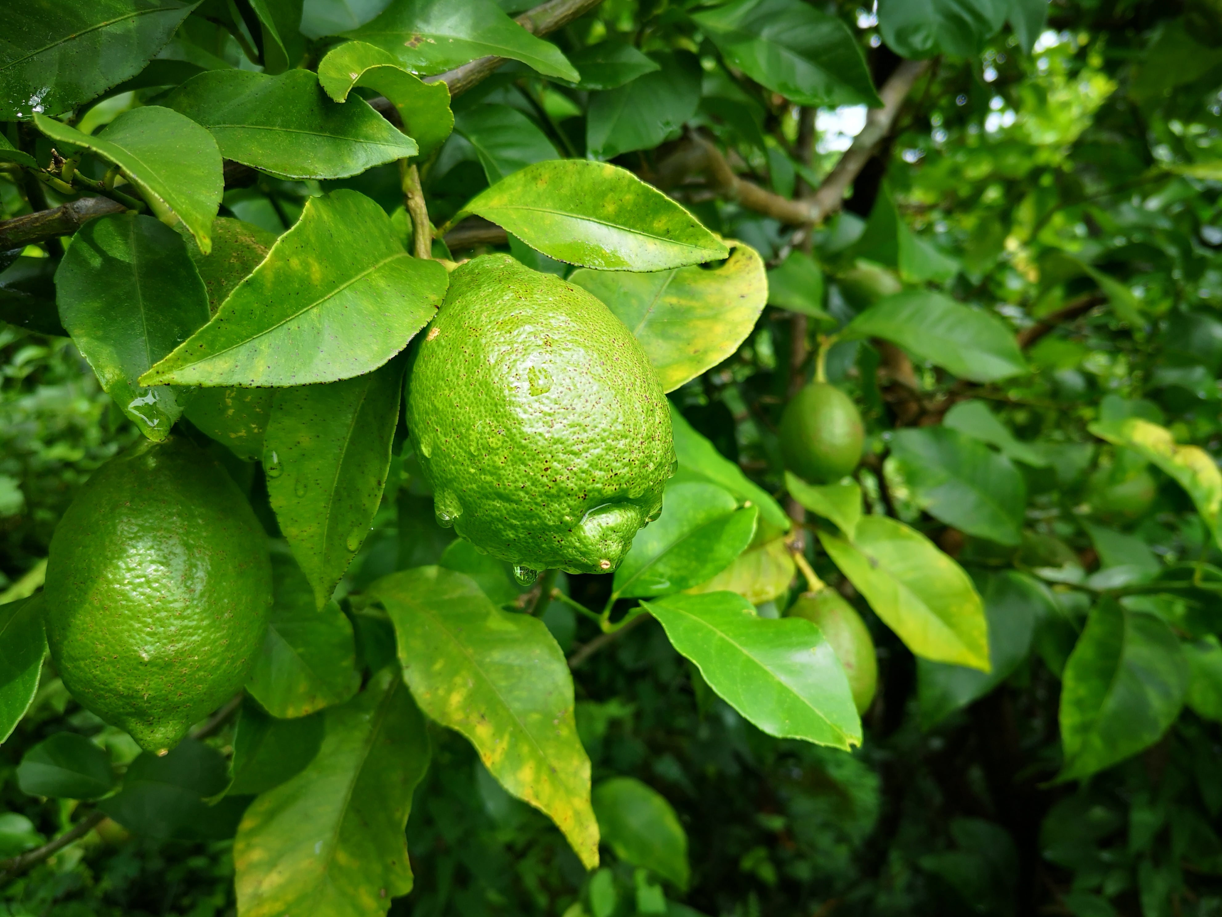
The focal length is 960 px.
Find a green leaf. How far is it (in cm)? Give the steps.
Location: (315, 303)
Opposite edges: (142, 382), (435, 262)
Size in the image = sqrt((435 - 142)^2 + (382 - 262)^2) = 317 px
Physical size ≈ 6.8 cm
Distance from the camera = focal length * physical size / size in the image = 960 * 6.8 / 317 = 20.6 cm
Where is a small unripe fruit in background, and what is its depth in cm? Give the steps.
Location: (843, 640)
Opposite edges: (815, 592), (873, 699)
Size in the image = sqrt((873 - 815)^2 + (699 - 592)^2) = 122 px
Physical size ≈ 4.8 cm
Distance from the camera = focal length * physical size / size in the image = 960 * 4.8 / 122 = 37.8 cm
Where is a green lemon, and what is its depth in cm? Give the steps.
Location: (536, 421)
Opposite edges: (473, 262), (600, 572)
Size in the image = sqrt((600 - 473)^2 + (572 - 262)^2) = 335 px
Physical size ≈ 7.4 cm
Distance from the camera = focal length * physical size / size in the image = 960 * 7.4 / 335 = 21.2 cm
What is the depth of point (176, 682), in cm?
23.5
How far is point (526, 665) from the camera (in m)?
0.29
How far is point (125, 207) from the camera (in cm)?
23.5
